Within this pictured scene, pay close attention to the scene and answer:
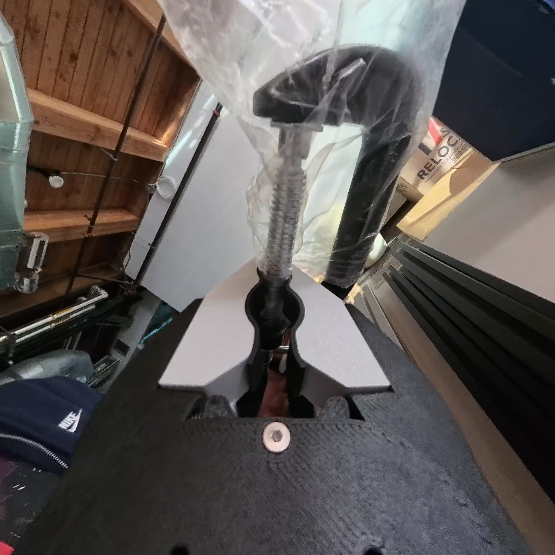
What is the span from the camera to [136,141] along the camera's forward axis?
2783mm

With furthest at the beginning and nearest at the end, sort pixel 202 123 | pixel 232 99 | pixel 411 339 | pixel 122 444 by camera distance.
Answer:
pixel 202 123 > pixel 411 339 > pixel 232 99 > pixel 122 444

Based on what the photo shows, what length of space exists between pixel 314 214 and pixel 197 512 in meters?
0.104

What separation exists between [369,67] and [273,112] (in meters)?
0.029

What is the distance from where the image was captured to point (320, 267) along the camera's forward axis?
131mm

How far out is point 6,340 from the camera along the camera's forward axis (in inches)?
97.34

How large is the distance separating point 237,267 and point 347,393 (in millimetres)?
3745

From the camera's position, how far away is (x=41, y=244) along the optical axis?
68.37 inches

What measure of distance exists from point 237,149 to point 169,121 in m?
1.066

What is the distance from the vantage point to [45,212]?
2.704m

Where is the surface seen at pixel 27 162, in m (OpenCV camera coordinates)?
(-2.422, -1.118, 2.260)

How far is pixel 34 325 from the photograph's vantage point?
107.65 inches

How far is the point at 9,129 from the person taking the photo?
120.6 cm

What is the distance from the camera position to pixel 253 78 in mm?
68

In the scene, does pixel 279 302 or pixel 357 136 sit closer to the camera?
pixel 357 136

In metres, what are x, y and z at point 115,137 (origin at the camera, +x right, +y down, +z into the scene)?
(-1.762, -1.520, 2.528)

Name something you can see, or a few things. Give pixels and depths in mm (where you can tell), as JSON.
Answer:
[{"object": "dark cap", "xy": [45, 420], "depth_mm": 296}, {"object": "silver threaded screw", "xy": [284, 204], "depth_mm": 87}, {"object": "cardboard box", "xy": [435, 168], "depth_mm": 2283}, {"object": "clear plastic bag", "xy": [240, 45]}, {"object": "black C-clamp", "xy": [378, 150], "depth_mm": 87}]

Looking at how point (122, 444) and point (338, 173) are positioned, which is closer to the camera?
point (122, 444)
